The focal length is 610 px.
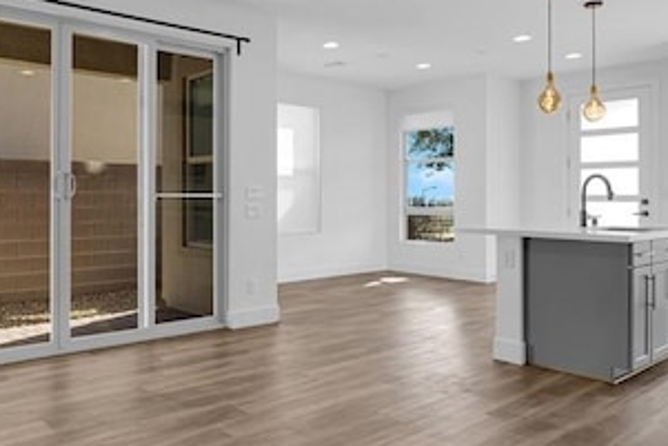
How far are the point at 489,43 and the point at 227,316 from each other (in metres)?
4.15

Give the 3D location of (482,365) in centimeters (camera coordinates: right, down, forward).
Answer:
(96, 96, 449)

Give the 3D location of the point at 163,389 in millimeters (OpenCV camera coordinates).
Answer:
(-1034, 991, 3538)

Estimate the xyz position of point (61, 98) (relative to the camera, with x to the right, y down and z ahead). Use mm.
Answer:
(-1995, -909, 4112)

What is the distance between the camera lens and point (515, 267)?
4597 mm

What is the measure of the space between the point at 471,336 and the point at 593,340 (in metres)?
1.23

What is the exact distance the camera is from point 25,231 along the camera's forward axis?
3.97 m

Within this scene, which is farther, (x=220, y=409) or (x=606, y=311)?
(x=606, y=311)

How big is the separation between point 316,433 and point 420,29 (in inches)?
179

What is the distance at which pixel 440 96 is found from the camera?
913 cm

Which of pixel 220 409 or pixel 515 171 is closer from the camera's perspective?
pixel 220 409

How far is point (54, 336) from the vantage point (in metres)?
4.15

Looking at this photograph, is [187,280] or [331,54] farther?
[331,54]

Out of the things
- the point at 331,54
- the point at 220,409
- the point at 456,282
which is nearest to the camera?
the point at 220,409

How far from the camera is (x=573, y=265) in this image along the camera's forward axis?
4.37 meters

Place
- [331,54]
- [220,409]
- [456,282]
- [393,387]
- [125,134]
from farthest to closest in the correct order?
[456,282]
[331,54]
[125,134]
[393,387]
[220,409]

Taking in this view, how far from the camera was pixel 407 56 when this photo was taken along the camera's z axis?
24.6ft

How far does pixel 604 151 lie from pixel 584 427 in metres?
5.97

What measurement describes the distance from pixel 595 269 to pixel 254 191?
2.65 meters

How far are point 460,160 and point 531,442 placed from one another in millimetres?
6162

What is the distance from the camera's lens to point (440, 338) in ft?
17.3

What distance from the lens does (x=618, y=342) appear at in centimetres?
420

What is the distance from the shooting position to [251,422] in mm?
3114
